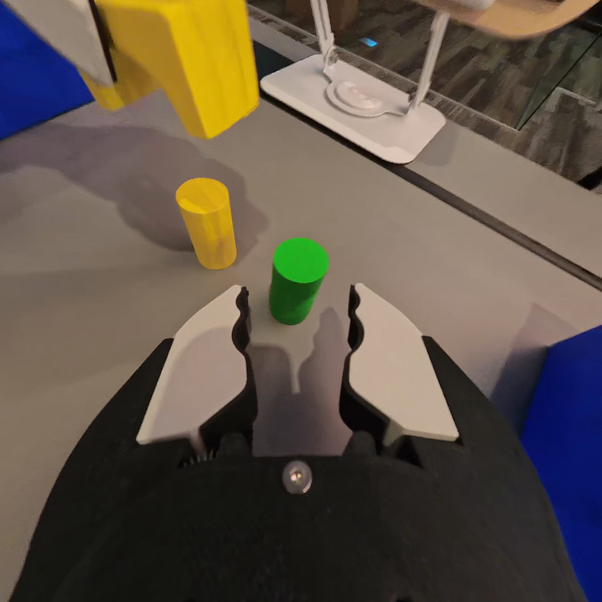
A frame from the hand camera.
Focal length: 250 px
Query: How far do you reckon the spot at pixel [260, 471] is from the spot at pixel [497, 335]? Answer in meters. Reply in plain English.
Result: About 0.232 m.
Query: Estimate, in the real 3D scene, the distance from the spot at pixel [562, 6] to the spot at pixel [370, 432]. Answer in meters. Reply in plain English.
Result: approx 0.291 m
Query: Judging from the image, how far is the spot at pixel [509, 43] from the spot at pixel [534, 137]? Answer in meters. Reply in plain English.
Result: Around 2.215 m.
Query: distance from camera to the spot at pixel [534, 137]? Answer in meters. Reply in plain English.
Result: I'd say 1.957 m.
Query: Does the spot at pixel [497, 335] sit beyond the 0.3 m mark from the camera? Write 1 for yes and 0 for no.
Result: 0
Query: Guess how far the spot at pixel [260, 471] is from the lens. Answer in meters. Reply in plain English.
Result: Roughly 0.051 m from the viewpoint.
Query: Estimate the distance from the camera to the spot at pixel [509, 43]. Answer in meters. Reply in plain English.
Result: The spot at pixel [509, 43] sits about 3.025 m away.
